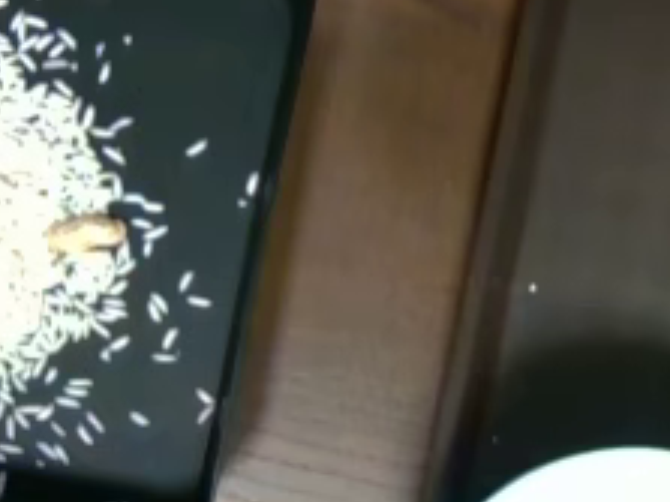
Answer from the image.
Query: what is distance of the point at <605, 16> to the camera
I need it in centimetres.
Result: 29.5cm or so.
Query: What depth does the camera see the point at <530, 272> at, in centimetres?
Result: Depth: 29.6cm.
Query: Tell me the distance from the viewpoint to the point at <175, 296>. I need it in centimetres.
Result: Maybe 30.2cm.
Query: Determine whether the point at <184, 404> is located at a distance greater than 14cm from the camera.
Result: Yes
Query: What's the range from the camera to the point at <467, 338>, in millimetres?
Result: Depth: 296mm.
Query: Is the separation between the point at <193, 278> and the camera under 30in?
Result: Yes
